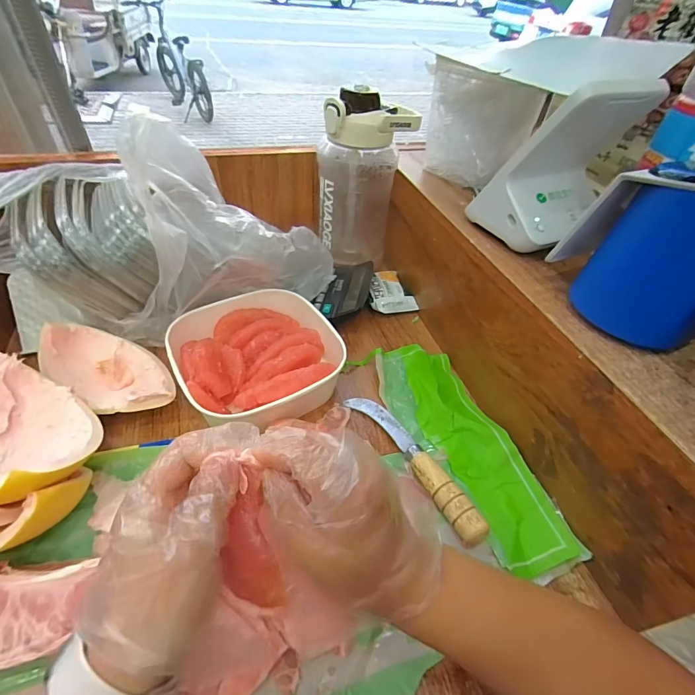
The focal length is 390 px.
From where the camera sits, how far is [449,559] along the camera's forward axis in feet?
0.78

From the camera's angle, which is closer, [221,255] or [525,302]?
[525,302]

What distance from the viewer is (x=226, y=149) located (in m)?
0.53

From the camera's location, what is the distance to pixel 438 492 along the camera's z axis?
33.8cm

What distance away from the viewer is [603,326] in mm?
303

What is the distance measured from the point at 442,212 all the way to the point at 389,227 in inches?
5.73

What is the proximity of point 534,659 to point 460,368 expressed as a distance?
29.2 centimetres

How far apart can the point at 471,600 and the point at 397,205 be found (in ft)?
1.55

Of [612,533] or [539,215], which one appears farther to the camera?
[539,215]

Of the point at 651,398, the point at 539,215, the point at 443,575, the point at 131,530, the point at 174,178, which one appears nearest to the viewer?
the point at 131,530

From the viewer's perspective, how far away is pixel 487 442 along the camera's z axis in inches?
15.07

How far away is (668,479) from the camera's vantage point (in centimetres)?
24.4

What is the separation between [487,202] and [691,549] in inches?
12.52

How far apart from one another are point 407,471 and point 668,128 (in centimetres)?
35.3

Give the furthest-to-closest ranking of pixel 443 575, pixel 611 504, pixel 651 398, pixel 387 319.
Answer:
pixel 387 319 → pixel 611 504 → pixel 651 398 → pixel 443 575

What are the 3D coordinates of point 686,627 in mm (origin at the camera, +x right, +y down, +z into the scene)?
(602, 497, 689)

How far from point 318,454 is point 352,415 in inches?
8.49

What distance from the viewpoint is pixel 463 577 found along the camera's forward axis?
0.23 m

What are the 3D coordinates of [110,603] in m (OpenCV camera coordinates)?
(-0.110, 0.119, 0.180)

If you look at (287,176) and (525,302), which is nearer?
(525,302)

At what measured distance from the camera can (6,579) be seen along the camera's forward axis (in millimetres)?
249

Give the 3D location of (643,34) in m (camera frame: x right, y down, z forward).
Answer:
(0.349, -0.369, 0.457)

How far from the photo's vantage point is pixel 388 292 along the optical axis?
54.2 centimetres
